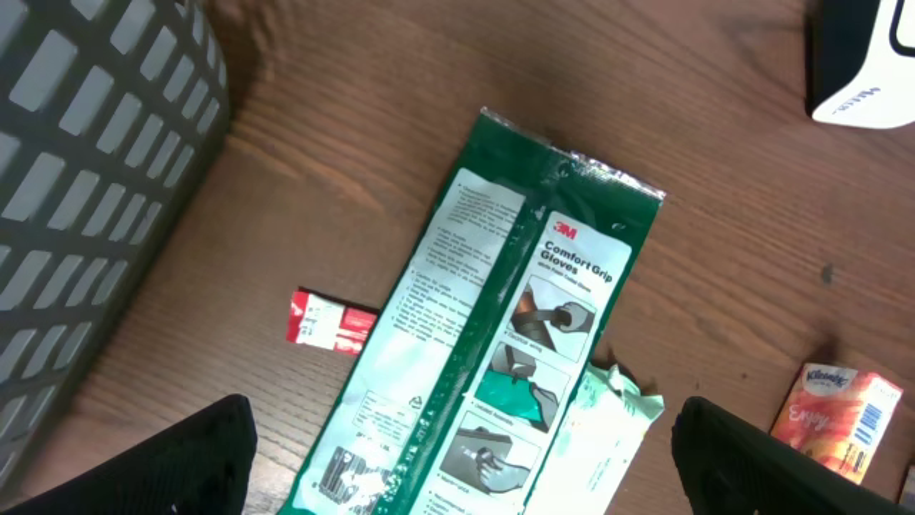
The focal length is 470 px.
Planning a pinch grasp on the small red packet seen at x=332, y=324: how wide is it?
roughly 3.1 centimeters
Give the depth of the green glove package seen at x=433, y=445 relative to the camera.
roughly 28.3 centimeters
If you measured the small red packet seen at x=332, y=324 with a tape, what would you get along its longest side?
roughly 5.2 centimeters
Distance of the small red packet seen at x=332, y=324 from the lens?
roughly 30.4 centimeters
How much distance lies between the green glove package seen at x=433, y=445 and the small red packet seen at x=332, y=324, point to point?
roughly 10.0 centimeters
